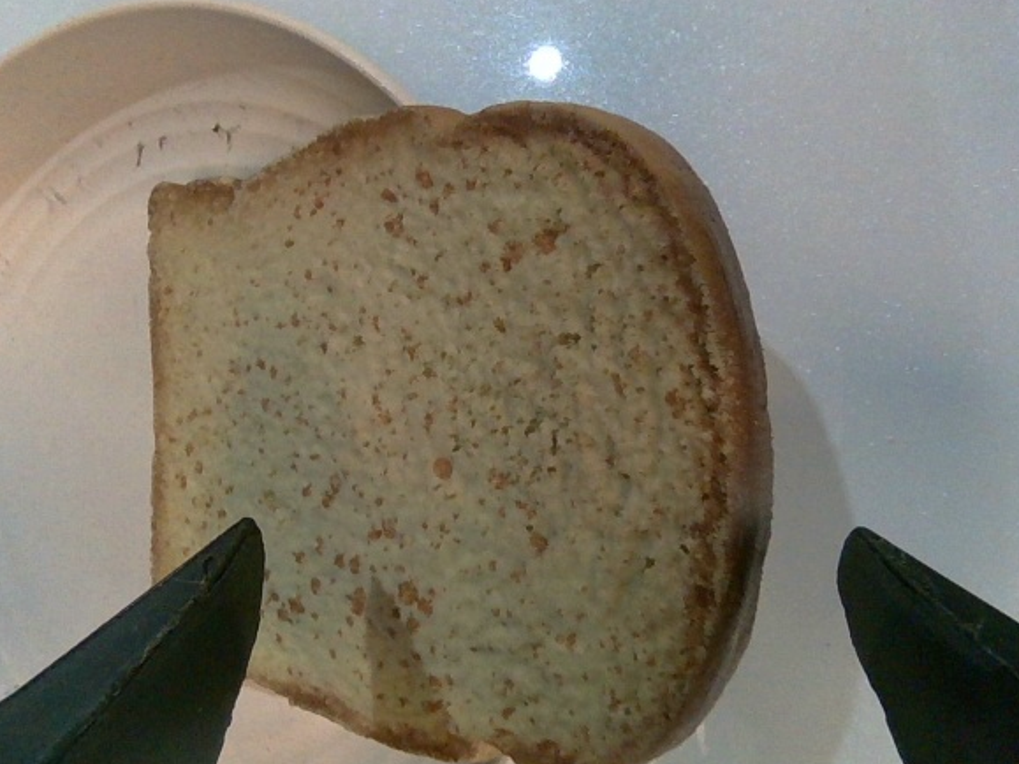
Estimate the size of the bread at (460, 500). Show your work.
Actual size ≈ 10.3 cm
Edges: (456, 114), (463, 760)
Apparent size = √((463 - 456)² + (760 - 114)²) = 646 px
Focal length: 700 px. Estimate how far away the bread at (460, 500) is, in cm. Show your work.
Depth = focal length · actual size / apparent size = 700 · 10.3 / 646 = 11.2 cm
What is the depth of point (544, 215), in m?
0.104
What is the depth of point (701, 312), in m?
0.091
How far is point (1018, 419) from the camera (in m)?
0.134
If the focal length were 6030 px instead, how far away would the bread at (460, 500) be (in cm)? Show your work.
Depth = focal length · actual size / apparent size = 6030 · 10.3 / 646 = 96.1 cm
